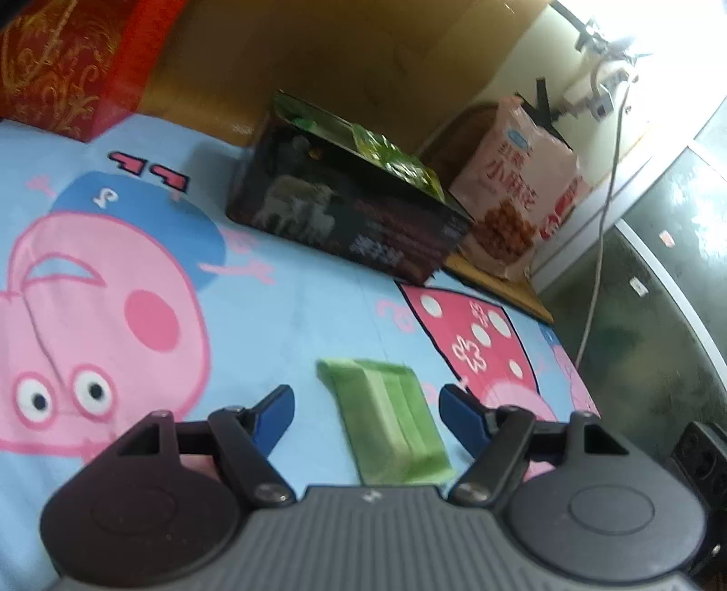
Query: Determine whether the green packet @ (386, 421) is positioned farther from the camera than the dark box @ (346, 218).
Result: No
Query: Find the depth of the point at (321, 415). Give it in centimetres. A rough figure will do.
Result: 17 centimetres
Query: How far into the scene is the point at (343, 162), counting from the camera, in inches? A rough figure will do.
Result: 9 inches
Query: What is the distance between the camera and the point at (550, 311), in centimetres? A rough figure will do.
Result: 66 centimetres
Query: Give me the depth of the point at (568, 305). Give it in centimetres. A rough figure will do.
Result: 63 centimetres
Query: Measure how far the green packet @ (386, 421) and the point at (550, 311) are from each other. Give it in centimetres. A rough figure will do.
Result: 63 centimetres
